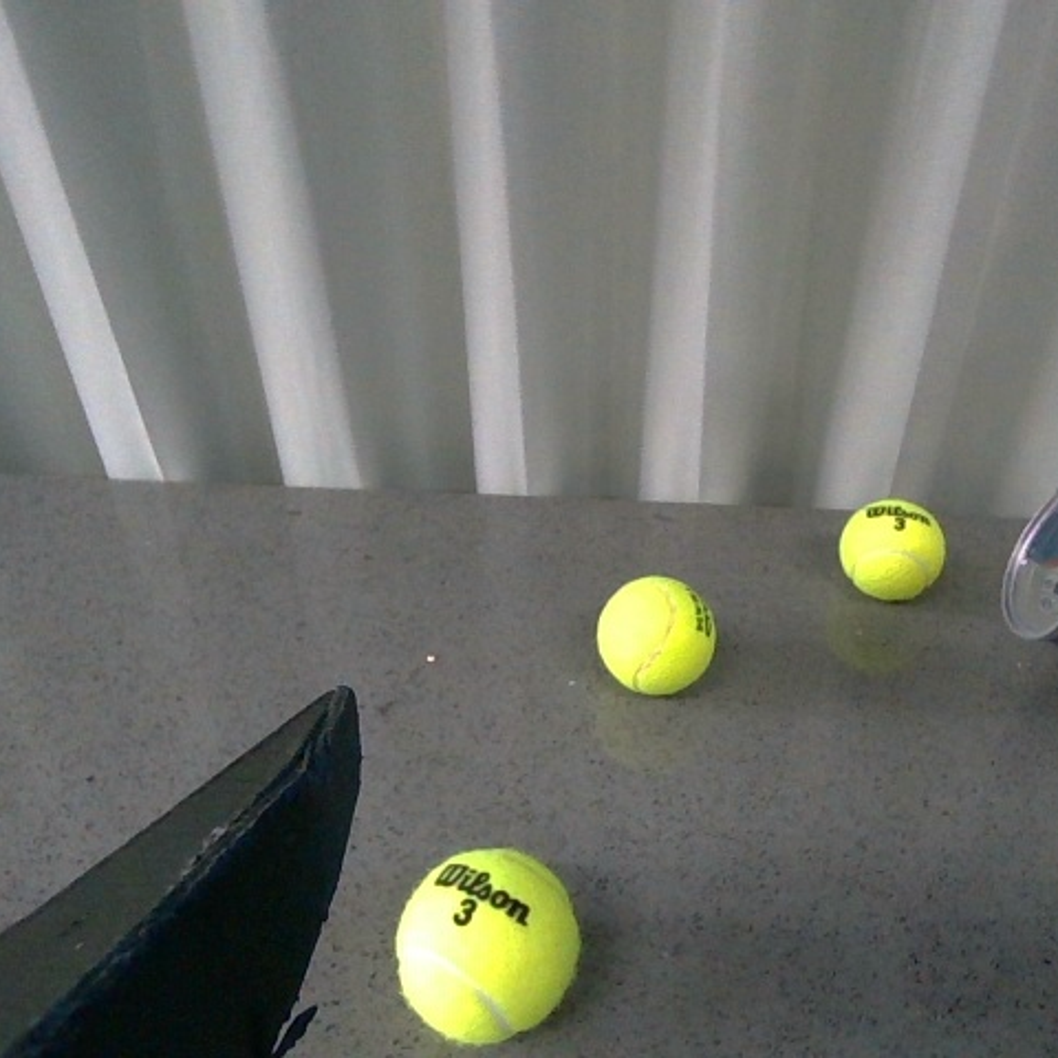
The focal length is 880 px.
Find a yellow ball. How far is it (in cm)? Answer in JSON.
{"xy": [488, 926], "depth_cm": 31.2}
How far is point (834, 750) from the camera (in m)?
0.48
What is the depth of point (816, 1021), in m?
0.35
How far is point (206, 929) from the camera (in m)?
0.07
